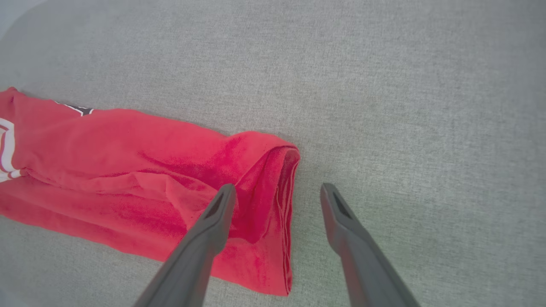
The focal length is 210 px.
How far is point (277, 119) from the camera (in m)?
0.183
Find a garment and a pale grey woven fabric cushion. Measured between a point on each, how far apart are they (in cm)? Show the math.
Garment: at (114, 174), depth ≈ 18.3 cm
Pale grey woven fabric cushion: at (395, 83), depth ≈ 17.3 cm
Offset in the image plane ≈ 25.4 cm
Depth offset = 18.3 - 17.3 = 1.0 cm
Total distance = √(offset in the image plane² + depth offset²) = √(25.4² + 1.0²) = 25.4 cm
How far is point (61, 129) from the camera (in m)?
0.205
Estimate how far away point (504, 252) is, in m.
0.131
